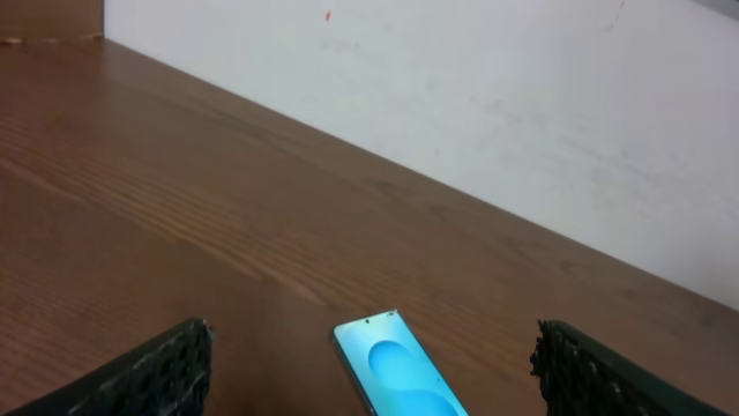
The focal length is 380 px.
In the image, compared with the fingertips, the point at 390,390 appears lower.
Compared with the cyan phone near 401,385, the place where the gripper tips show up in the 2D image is higher.
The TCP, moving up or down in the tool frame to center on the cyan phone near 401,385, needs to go 16.3 centimetres down.
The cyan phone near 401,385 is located 20.2 centimetres from the end effector's fingertips.
